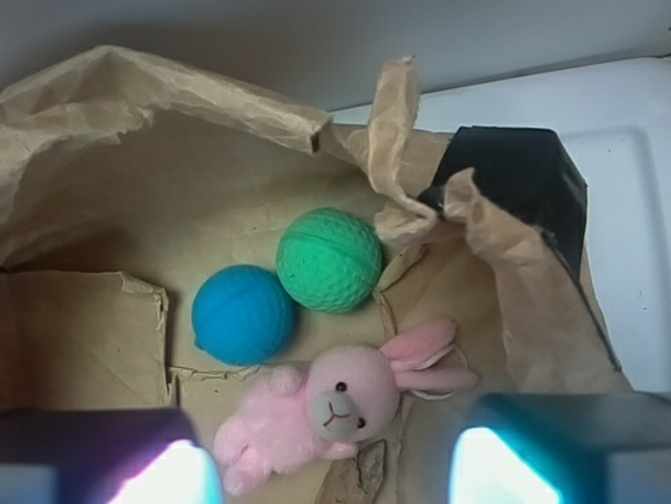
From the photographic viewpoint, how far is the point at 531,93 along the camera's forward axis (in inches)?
7.19

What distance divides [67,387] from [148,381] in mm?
46

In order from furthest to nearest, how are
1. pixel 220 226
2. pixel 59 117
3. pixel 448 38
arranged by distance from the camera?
pixel 220 226, pixel 448 38, pixel 59 117

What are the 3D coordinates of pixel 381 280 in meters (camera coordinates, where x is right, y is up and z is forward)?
(0.017, -0.011, 0.173)

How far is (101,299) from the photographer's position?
7.95 inches

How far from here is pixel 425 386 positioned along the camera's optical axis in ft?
0.573

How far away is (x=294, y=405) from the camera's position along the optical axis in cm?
16.6

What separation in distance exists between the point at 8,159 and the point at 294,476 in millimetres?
165

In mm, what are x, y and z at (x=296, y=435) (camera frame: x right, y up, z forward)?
(-15, -70, 166)

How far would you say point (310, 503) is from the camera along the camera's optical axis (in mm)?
191

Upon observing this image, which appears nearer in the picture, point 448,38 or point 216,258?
point 448,38

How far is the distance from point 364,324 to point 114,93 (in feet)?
0.413

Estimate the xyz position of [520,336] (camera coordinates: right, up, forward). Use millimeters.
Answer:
(33, -15, 80)

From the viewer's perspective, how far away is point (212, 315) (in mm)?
164

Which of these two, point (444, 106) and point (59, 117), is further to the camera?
point (444, 106)

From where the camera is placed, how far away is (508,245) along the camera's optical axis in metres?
0.073

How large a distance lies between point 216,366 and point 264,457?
49 mm

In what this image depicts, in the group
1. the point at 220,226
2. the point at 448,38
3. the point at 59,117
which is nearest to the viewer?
the point at 59,117

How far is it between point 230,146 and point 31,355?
0.148m

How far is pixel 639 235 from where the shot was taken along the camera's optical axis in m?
0.175

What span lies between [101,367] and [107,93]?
0.142 meters

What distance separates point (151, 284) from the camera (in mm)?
202

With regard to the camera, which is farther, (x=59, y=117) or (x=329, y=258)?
(x=329, y=258)
